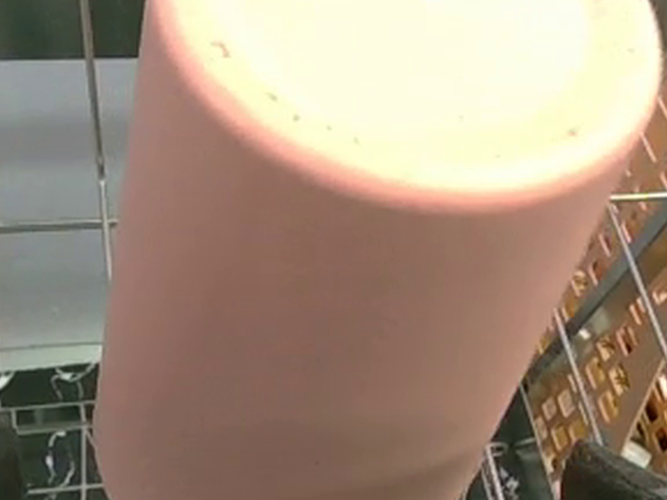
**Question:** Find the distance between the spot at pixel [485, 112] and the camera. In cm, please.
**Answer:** 10.0

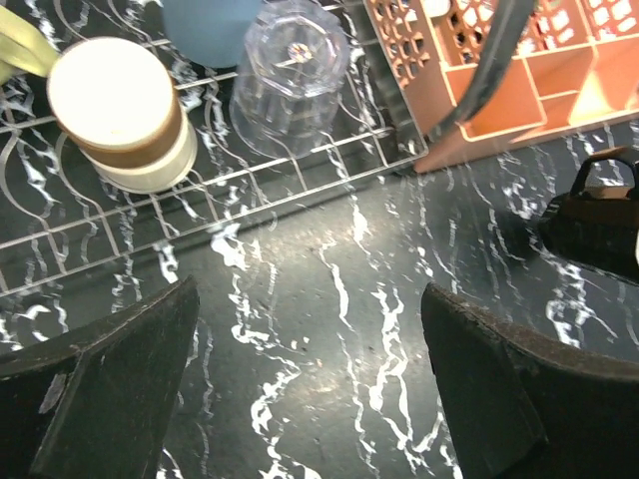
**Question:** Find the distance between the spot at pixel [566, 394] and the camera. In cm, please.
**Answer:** 6.3

